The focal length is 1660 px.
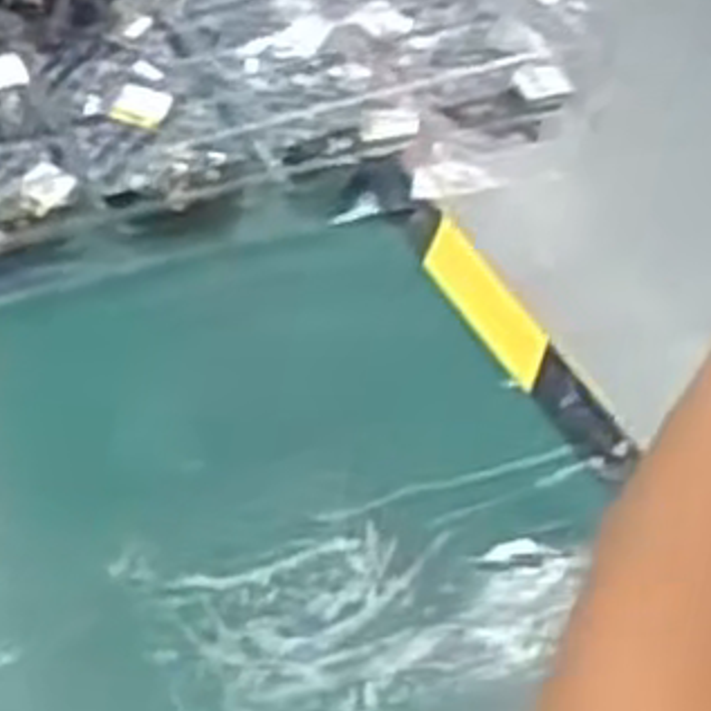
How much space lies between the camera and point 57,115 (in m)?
0.65

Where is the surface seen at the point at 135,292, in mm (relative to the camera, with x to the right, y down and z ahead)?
(-81, -23, 608)

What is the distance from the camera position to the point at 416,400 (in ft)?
1.89

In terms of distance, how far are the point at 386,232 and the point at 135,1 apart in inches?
6.58

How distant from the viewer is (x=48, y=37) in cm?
68.3

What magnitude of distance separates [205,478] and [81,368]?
0.07 m

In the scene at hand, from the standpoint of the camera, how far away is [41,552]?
20.46 inches

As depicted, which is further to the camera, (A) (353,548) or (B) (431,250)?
(B) (431,250)

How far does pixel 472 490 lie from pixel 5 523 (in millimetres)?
151

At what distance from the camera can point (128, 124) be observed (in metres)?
0.65

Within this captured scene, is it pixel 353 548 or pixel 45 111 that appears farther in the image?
pixel 45 111

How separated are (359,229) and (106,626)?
8.12 inches

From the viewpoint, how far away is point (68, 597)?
0.50 meters

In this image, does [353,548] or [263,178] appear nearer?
[353,548]

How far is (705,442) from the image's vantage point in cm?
47.6

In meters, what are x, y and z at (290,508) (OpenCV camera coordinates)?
(-0.021, 0.049, 0.533)

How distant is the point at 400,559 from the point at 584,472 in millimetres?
70

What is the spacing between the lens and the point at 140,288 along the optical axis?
1.997 feet

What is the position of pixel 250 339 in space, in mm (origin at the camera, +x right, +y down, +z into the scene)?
(-38, -6, 598)

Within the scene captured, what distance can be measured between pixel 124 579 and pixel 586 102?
288 millimetres

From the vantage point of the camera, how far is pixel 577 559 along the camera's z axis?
51.4cm
